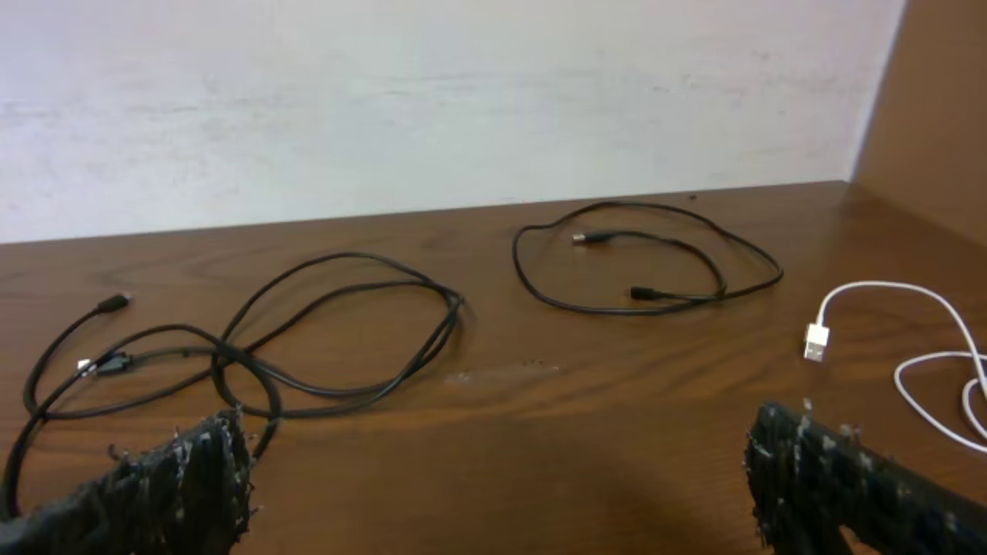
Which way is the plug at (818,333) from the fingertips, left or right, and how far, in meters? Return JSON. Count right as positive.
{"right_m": 0.238}
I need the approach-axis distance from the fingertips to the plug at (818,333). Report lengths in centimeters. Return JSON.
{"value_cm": 24.1}
